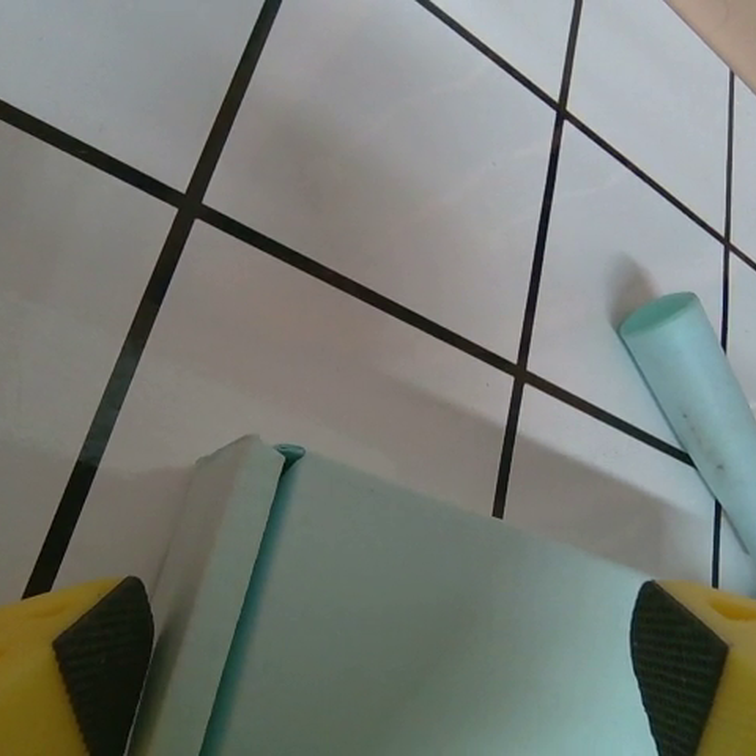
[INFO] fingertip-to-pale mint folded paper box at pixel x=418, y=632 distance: 5 millimetres.
